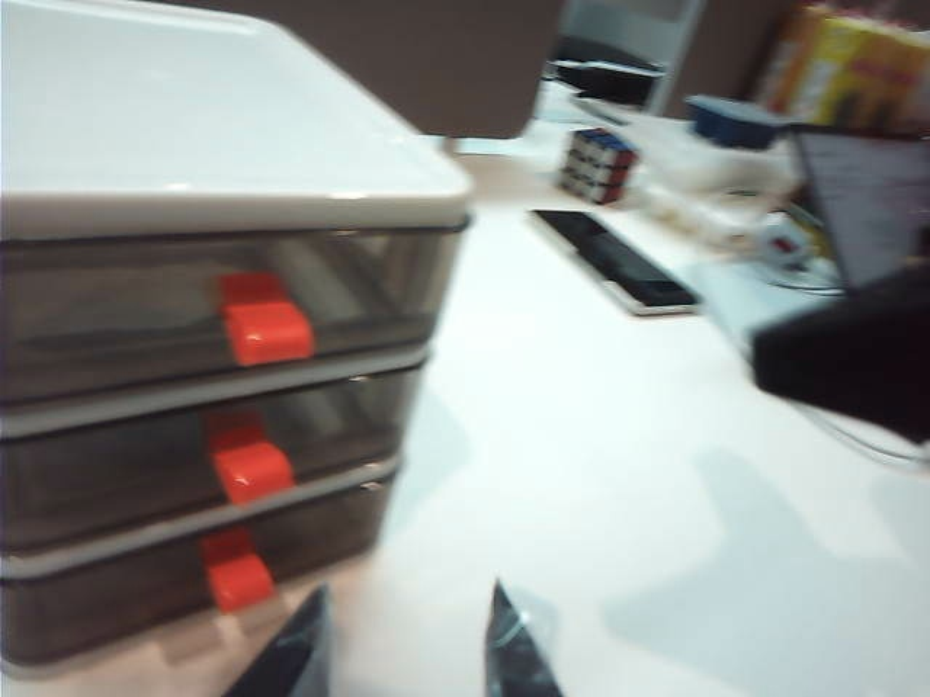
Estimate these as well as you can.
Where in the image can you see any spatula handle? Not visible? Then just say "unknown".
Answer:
unknown
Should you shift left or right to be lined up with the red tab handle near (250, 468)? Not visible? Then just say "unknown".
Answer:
Confirmed: left.
